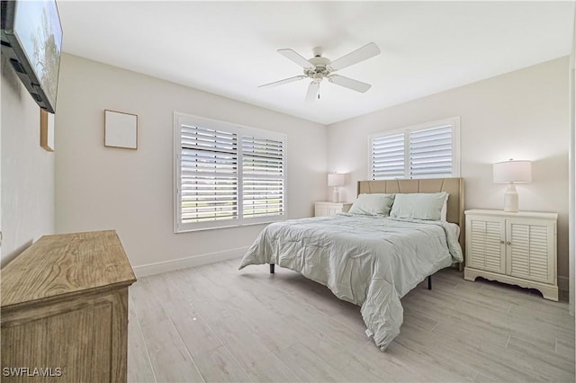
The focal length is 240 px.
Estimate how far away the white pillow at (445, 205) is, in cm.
336.9
